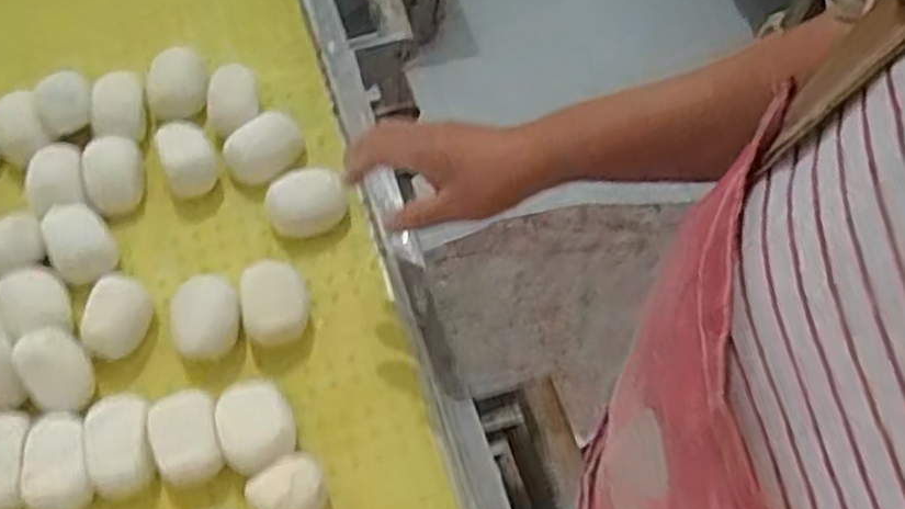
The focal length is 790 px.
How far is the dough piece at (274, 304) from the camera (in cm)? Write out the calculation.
Endpoints: (273, 260), (273, 347)
Real size ≈ 7.7 cm
Apparent size = 347 − 260 = 87 px
Distance from the camera = focal length × real size ÷ apparent size = 790 × 7.7 ÷ 87 = 69.9 cm
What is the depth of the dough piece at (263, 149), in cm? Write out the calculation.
Endpoints: (229, 172), (298, 124)
Real size ≈ 8.0 cm
Apparent size = √((298 − 229)² + (172 − 124)²) = 84 px
Distance from the camera = focal length × real size ÷ apparent size = 790 × 8.0 ÷ 84 = 75.2 cm
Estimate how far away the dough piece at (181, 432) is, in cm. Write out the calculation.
Endpoints: (176, 392), (193, 486)
Real size ≈ 7.6 cm
Apparent size = √((193 − 176)² + (486 − 392)²) = 96 px
Distance from the camera = focal length × real size ÷ apparent size = 790 × 7.6 ÷ 96 = 62.5 cm
